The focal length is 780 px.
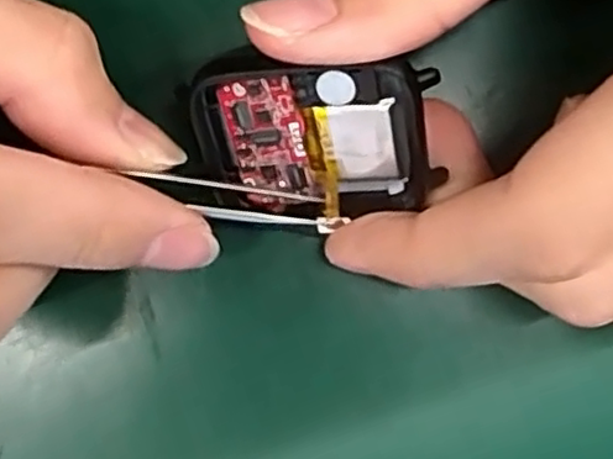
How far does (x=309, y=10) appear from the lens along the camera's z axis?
0.427 ft

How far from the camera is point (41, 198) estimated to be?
0.12 meters

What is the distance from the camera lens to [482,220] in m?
0.13

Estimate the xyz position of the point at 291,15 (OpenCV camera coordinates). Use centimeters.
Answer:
(-0.3, -3.7, 13.0)

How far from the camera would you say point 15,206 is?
0.12 metres

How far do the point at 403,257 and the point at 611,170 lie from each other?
4.1cm

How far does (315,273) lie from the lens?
42.9cm

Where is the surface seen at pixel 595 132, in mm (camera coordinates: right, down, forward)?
(41, -14, 111)

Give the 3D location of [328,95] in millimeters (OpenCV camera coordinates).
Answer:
(4, -25, 141)

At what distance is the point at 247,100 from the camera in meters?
0.15

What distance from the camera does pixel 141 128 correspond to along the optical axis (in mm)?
145

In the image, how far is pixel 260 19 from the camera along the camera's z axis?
0.13m

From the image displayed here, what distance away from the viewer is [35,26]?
12.9cm
